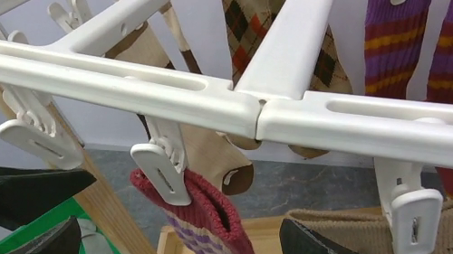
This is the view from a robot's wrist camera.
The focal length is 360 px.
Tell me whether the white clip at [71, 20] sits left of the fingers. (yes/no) Yes
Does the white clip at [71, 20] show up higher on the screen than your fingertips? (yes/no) Yes
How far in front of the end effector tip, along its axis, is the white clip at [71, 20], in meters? 0.187 m
